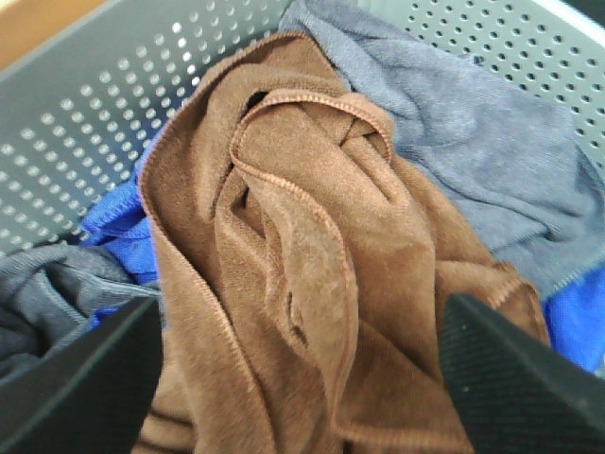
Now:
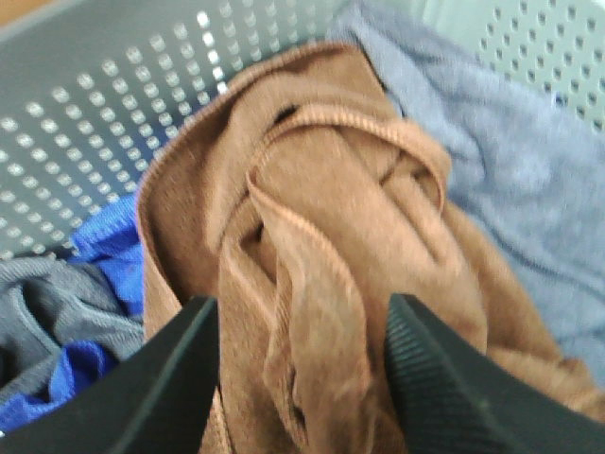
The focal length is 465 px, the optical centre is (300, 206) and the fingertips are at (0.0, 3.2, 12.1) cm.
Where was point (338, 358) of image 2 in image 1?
[326, 276]
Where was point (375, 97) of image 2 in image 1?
[327, 75]
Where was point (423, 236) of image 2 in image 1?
[377, 183]
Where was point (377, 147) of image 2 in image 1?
[333, 116]
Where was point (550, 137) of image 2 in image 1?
[472, 92]
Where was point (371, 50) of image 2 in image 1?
[319, 36]
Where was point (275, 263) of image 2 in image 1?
[261, 221]
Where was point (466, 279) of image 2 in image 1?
[414, 212]
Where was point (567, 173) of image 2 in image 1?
[488, 119]
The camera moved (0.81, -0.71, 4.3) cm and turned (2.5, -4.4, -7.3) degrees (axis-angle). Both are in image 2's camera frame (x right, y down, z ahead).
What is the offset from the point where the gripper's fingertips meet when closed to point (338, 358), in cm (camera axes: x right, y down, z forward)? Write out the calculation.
In image 1: (326, 276)
Lens distortion: small
With the camera's turn undone = (326, 276) rotated by (-2.5, 4.4, 7.3) degrees = (352, 302)
Shift in y = 302 - 358 = -56 px
Pixels from centre = 302 - 206 = 96 px
Depth = (focal length * move down - pixels from centre * move ahead) / shift = (465 * (-0.71) - 96 * 4.3) / (-56) = (-330.15 - 412.8) / (-56) = -742.95 / (-56) = 13.3 cm
Right of the camera = (x - centre x) * depth / focal length = (338 - 300) * 13.3 / 465 = 1.1 cm
Down from the camera = (y - centre y) * depth / focal length = (358 - 206) * 13.3 / 465 = 4.3 cm
Offset = (right, down, depth) - fingertips = (1.1, 4.3, 13.3) - (0.0, 3.2, 12.1) = (1.1, 1.1, 1.2) cm
If I closed now, would that point be between the fingertips? maybe
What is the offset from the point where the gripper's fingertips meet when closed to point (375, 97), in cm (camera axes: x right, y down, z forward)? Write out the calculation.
In image 1: (327, 75)
Lens distortion: small
With the camera's turn undone = (327, 75) rotated by (-2.5, 4.4, 7.3) degrees = (378, 102)
Shift in y = 102 - 97 = 5 px, too small to triangulate
Estimated depth ~ 23.0 cm
Right of the camera = (x - centre x) * depth / focal length = (375 - 300) * 23.0 / 465 = 3.7 cm
Down from the camera = (y - centre y) * depth / focal length = (97 - 206) * 23.0 / 465 = -5.4 cm
Offset = (right, down, depth) - fingertips = (3.7, -5.4, 23.0) - (0.0, 3.2, 12.1) = (3.7, -8.6, 10.9) cm
If I closed now, would that point be between the fingertips? no
